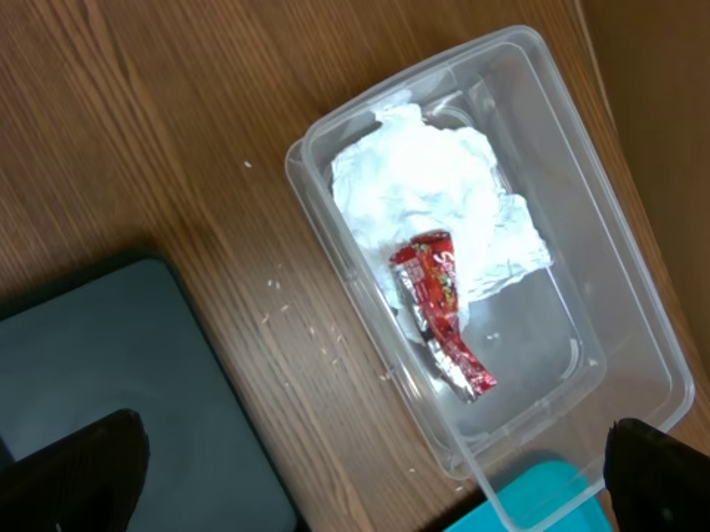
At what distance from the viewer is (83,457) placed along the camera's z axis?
0.077 m

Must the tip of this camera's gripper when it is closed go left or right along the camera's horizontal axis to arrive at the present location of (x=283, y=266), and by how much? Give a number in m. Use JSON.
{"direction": "left", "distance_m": 0.060}

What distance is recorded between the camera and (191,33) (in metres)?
0.365

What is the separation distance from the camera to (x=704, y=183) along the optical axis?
40.5cm

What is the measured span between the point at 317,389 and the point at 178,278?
13.9 centimetres

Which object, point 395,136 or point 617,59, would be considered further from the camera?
point 617,59

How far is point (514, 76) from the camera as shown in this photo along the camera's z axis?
0.354 m

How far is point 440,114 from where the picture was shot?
0.399m

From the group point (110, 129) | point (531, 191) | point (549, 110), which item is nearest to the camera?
point (549, 110)

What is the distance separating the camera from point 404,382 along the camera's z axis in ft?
1.341

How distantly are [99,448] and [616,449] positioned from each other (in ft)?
0.307

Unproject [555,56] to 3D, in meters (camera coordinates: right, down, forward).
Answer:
(0.187, -0.195, 0.436)

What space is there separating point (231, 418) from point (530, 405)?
0.264 metres

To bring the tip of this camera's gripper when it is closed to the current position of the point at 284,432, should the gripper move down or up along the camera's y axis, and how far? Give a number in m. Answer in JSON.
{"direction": "down", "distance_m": 0.099}

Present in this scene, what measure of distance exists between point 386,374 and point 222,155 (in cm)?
22.0

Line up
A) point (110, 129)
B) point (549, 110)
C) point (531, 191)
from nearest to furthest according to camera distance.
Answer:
1. point (549, 110)
2. point (110, 129)
3. point (531, 191)

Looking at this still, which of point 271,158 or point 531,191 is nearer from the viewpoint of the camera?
point 271,158

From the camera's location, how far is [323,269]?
391 mm

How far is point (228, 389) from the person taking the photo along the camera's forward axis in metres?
0.374

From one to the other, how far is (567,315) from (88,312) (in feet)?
1.308

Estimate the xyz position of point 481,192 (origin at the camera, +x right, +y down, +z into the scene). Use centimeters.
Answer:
(10.5, -6.1, 39.4)

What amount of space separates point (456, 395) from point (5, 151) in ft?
1.271

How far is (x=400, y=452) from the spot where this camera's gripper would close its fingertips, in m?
0.342

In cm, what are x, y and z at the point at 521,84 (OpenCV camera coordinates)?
(12.3, -13.4, 34.8)

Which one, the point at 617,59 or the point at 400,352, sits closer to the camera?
the point at 400,352

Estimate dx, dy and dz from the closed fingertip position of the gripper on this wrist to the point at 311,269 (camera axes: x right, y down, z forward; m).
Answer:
(-0.039, -0.031, 0.294)

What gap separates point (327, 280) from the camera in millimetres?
393
